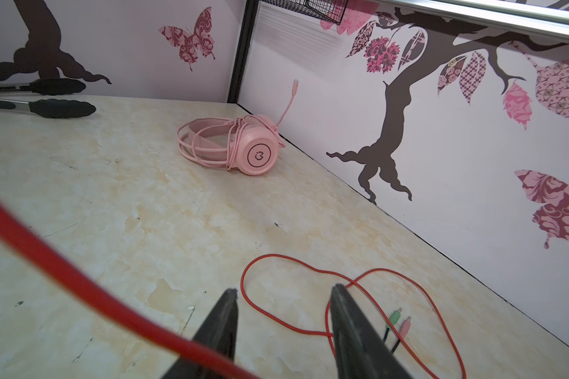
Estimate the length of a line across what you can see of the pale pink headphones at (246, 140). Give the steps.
Actual size ≈ 14.1 cm
Opposite edges: (238, 118), (260, 174)
Size in pixels = √((260 − 238)² + (174 − 118)²) = 60 px
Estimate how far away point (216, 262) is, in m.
0.297
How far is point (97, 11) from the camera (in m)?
0.541
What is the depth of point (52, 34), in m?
0.510
